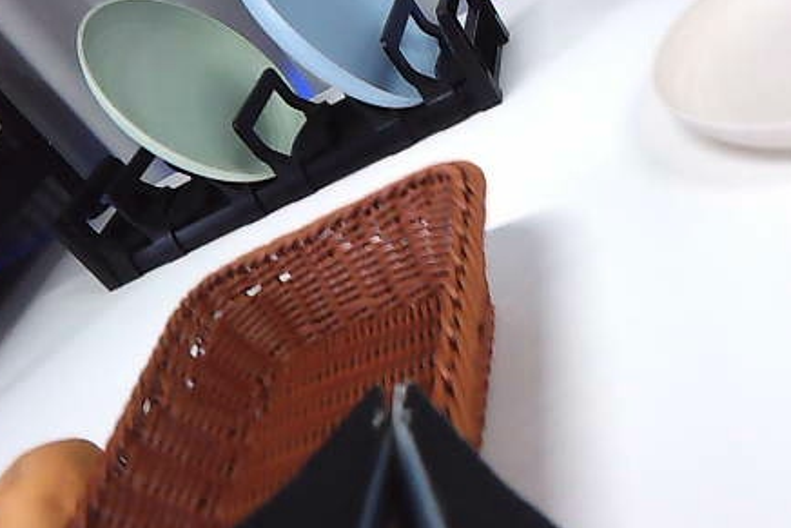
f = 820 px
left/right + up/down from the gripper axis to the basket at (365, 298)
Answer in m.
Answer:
It's 0.015 m left and 0.108 m down in the gripper's frame.
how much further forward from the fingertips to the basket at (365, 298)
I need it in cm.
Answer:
About 28.8 cm, forward only.
